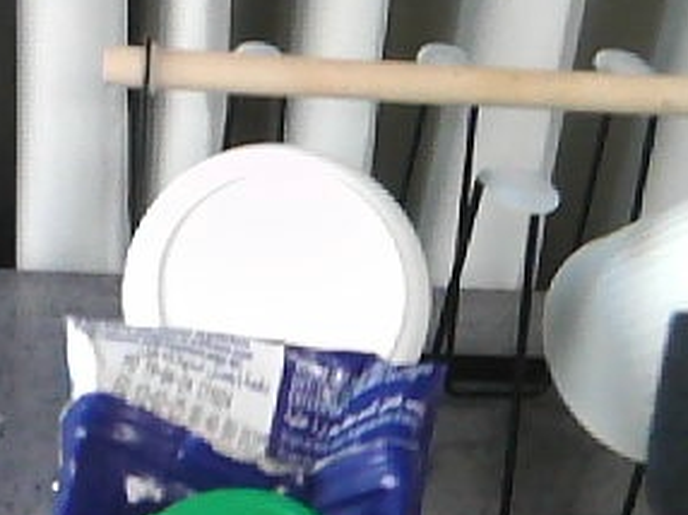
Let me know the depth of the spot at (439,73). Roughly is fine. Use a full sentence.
Seen from the camera, the spot at (439,73) lies at a depth of 38 cm.

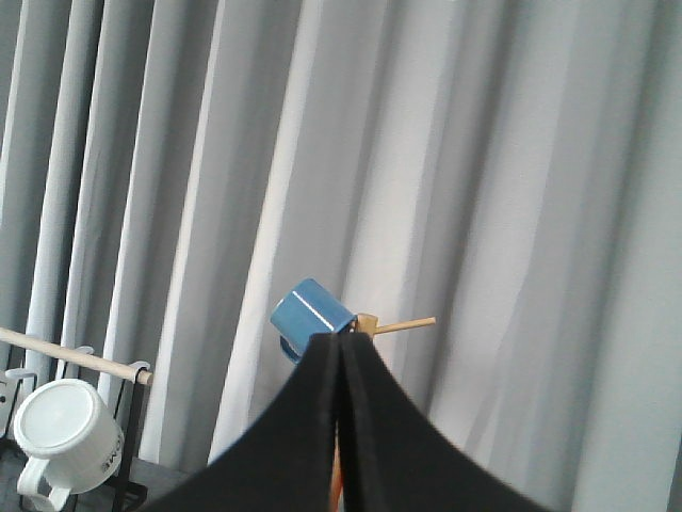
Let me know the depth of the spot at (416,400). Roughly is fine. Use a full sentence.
Seen from the camera, the spot at (416,400) lies at a depth of 67 cm.

